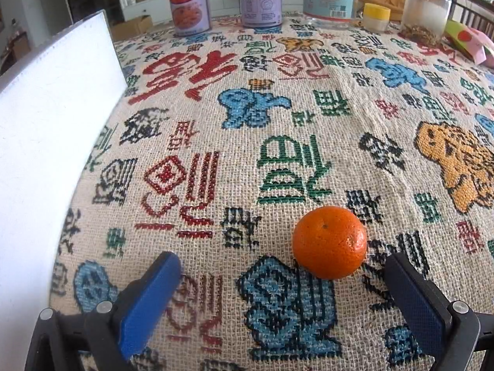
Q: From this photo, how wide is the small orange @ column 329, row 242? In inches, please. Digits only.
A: 1.3
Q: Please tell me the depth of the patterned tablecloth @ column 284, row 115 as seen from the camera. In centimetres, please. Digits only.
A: 17.8
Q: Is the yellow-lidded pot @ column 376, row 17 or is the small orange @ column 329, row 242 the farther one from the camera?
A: yellow-lidded pot
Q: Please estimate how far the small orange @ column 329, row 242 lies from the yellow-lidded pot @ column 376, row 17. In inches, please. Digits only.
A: 15.4
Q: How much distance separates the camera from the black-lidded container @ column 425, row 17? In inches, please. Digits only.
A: 11.3
